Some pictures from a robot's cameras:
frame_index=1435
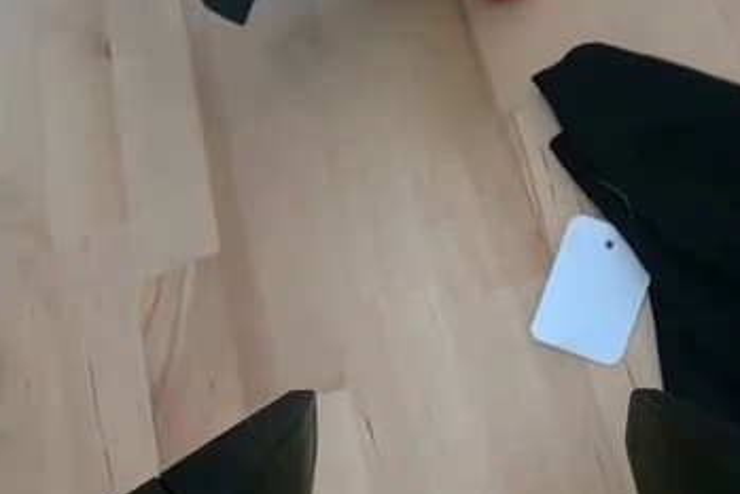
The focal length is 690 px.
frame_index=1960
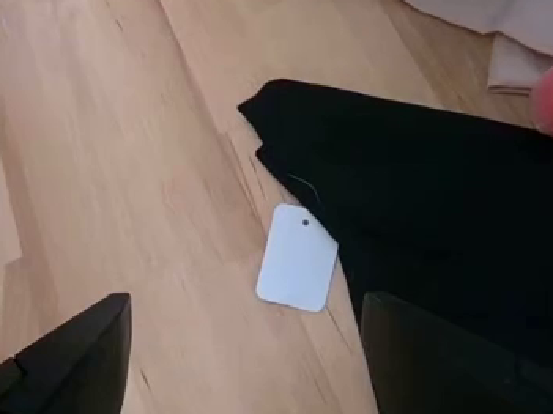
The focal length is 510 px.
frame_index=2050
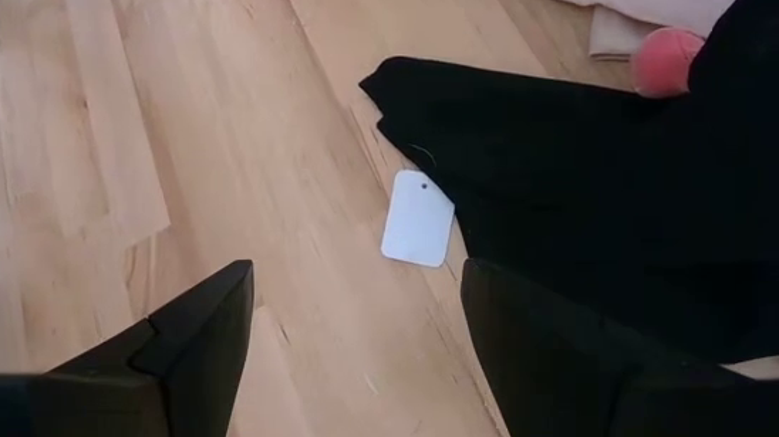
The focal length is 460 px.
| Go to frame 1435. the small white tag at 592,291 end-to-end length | 2.0 in |
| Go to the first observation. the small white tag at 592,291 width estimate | 1.4 in |
